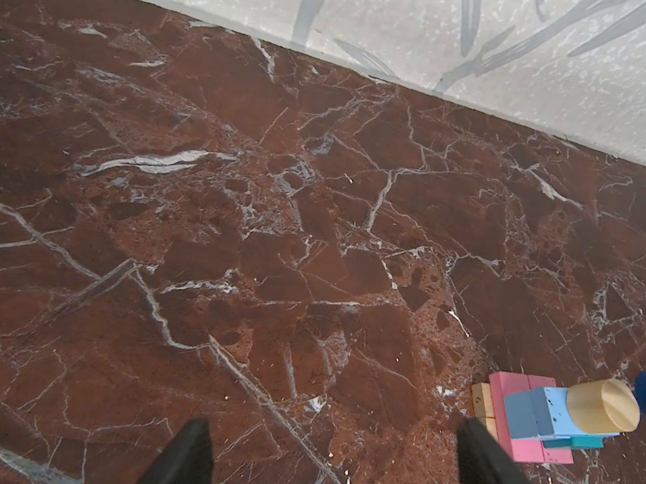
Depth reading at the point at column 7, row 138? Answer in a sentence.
Its depth is about 12.5 inches.
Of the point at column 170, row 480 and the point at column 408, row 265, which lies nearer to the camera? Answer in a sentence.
The point at column 170, row 480 is in front.
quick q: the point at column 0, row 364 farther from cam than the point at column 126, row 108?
Nope.
